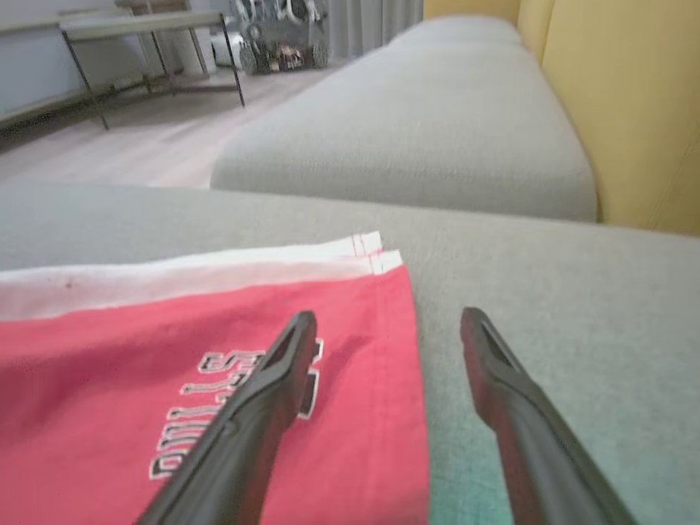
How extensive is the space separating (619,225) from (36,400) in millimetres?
541

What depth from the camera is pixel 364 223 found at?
28.2 centimetres

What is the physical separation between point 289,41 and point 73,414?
11.187 feet

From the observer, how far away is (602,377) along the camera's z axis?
0.141 m

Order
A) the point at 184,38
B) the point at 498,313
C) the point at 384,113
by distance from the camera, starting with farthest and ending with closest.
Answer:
1. the point at 184,38
2. the point at 384,113
3. the point at 498,313

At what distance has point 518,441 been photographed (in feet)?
0.208

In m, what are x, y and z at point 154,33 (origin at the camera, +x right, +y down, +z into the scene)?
(-1.289, -1.514, 2.569)

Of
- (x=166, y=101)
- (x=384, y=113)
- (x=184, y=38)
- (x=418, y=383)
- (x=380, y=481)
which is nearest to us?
(x=380, y=481)

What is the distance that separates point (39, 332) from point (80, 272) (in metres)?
0.037

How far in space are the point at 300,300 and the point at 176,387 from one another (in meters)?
0.066

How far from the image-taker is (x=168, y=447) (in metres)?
0.126

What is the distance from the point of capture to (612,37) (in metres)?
0.505

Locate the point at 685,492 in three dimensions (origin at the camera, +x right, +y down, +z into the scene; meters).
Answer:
(0.114, 0.078, 0.102)

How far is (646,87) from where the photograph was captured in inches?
15.01

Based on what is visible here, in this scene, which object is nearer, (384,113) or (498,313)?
(498,313)

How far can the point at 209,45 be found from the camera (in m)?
3.155

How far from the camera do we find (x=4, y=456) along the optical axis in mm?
127

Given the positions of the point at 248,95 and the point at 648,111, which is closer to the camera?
the point at 648,111

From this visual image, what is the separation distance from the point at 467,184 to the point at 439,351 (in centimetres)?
33.4

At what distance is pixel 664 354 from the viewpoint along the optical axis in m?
0.148

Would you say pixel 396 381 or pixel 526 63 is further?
pixel 526 63

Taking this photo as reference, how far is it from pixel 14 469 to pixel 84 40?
7.787 ft

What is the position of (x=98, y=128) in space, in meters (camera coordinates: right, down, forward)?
(-1.330, -0.705, 2.045)
